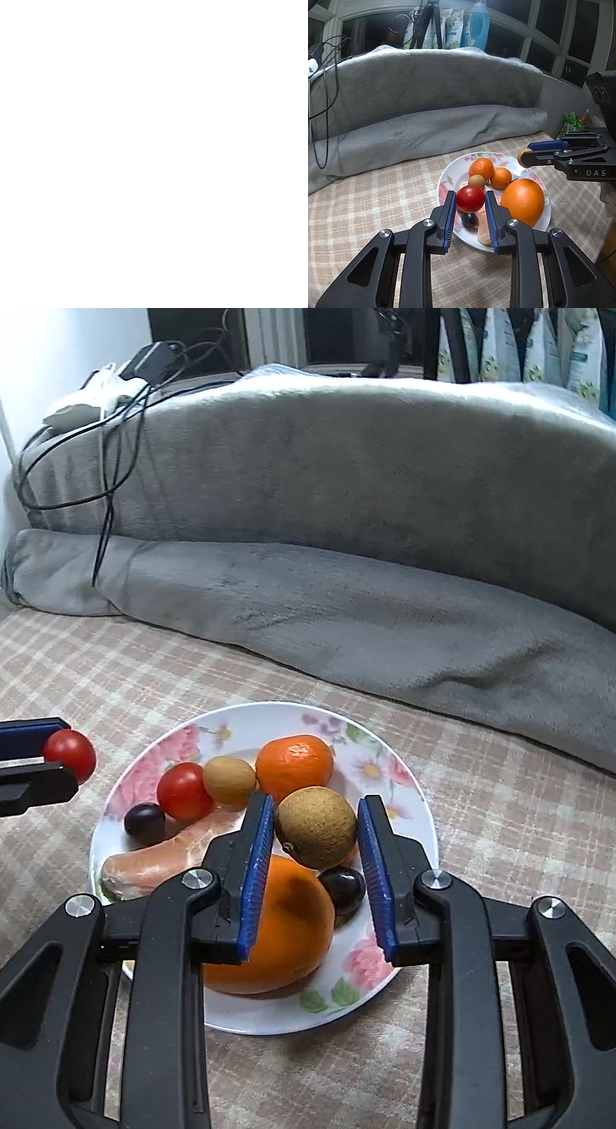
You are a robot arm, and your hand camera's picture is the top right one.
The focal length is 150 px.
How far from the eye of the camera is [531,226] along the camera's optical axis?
159 millimetres

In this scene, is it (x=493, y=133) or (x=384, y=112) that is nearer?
(x=384, y=112)

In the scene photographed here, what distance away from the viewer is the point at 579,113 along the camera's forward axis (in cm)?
70.2

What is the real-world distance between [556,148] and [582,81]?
1.938 metres

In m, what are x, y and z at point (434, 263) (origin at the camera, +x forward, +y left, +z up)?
(0.146, 0.038, -0.140)

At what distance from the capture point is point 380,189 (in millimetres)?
219

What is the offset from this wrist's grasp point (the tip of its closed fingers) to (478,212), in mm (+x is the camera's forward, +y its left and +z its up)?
(59, -14, -43)

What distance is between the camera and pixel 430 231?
74 mm

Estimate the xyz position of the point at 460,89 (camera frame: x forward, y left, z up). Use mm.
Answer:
(294, 5, 140)

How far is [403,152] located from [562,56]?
216.0 cm

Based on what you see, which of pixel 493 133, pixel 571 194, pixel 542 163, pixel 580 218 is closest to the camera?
pixel 542 163

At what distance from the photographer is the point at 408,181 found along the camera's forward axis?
240mm

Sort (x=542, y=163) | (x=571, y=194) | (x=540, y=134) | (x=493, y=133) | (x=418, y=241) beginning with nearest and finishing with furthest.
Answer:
(x=418, y=241) < (x=542, y=163) < (x=571, y=194) < (x=493, y=133) < (x=540, y=134)

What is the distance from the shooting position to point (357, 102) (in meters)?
0.204

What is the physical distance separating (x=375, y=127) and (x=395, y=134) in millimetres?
44

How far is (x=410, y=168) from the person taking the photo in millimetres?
264

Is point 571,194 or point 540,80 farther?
point 540,80

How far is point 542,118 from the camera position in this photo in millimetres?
406

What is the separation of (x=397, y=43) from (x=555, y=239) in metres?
0.797

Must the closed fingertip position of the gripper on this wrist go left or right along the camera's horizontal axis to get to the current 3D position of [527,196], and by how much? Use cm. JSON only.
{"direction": "right", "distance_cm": 7.4}

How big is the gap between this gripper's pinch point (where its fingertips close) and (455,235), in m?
0.093

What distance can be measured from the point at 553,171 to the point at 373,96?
1.391 feet

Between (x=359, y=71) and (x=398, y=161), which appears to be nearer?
(x=359, y=71)

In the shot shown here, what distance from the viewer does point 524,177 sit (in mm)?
247

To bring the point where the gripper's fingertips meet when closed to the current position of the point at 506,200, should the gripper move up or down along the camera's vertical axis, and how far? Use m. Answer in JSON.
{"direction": "down", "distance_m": 0.023}

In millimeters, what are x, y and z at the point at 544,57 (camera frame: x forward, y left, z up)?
(1240, -945, 1154)

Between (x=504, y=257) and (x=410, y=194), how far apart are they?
174 mm
